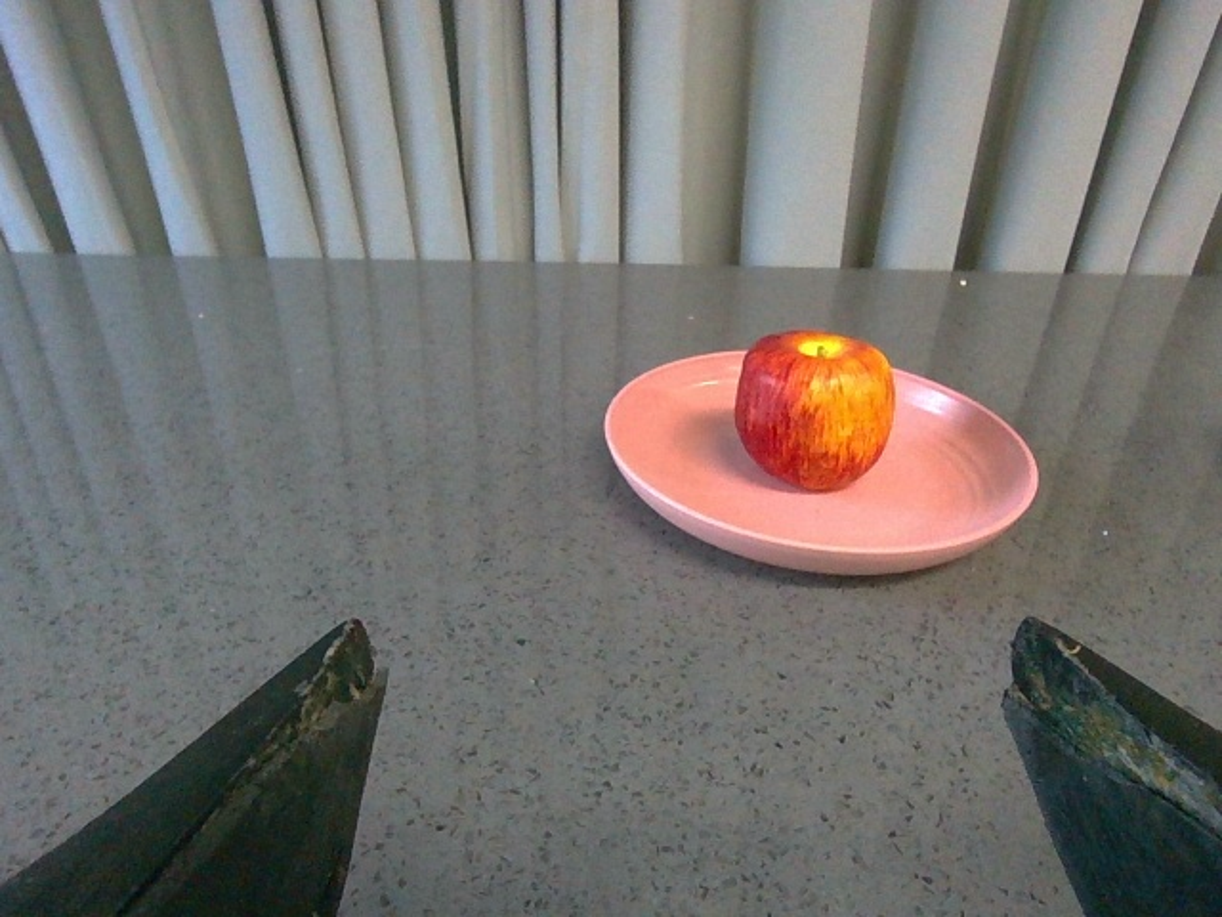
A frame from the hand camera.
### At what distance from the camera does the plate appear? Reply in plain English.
Close to 35 centimeters.

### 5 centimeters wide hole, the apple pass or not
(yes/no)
no

